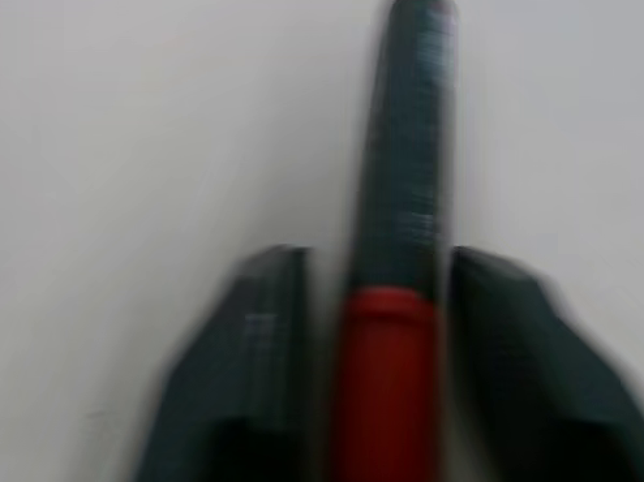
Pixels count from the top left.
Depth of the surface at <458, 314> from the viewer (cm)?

The surface at <458, 314> sits about 8.8 cm away.

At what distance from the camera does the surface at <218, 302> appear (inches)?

Maybe 2.9 in.

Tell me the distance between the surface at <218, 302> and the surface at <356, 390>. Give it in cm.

Approximately 2.4 cm.

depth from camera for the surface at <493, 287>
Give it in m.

I'd say 0.077 m.

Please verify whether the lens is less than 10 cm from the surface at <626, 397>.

Yes.

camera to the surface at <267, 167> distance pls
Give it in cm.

Roughly 11.2 cm.

